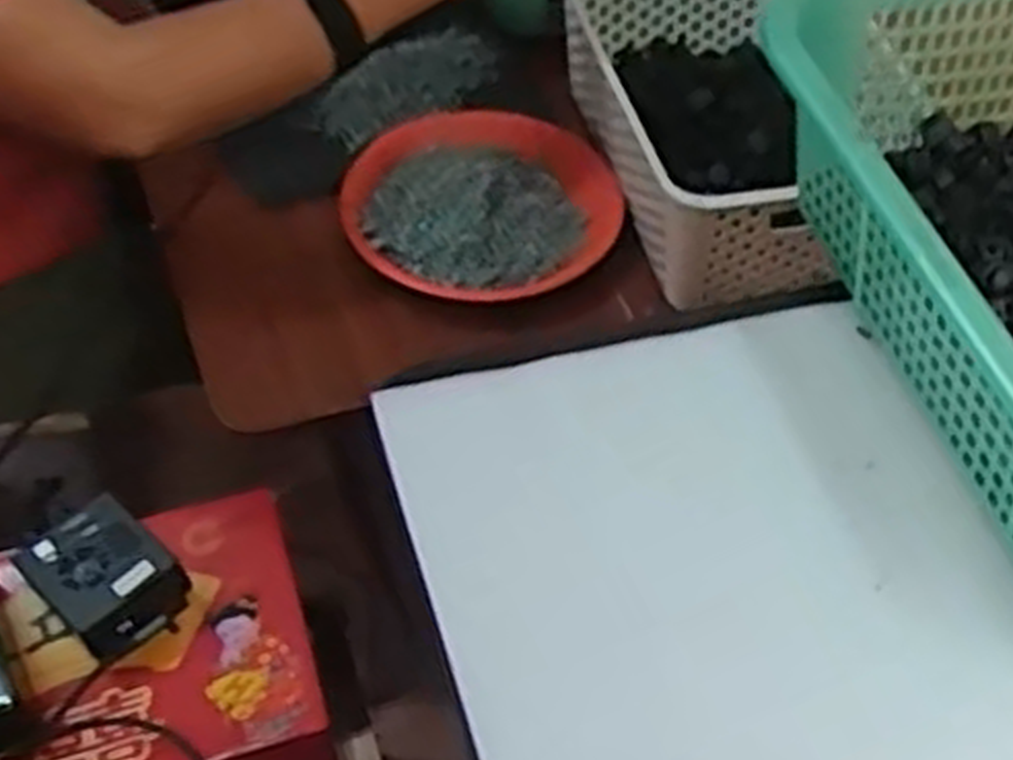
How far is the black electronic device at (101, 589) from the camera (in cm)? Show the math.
Opposite edges: (59, 522), (158, 633)
Real size ≈ 9.3 cm
Size in pixels = √((158 - 59)² + (633 - 522)²) = 149 px
Focal length ≈ 1270 px
Depth = focal length × real size / size in pixels = 1270 × 9.3 / 149 = 79.3 cm
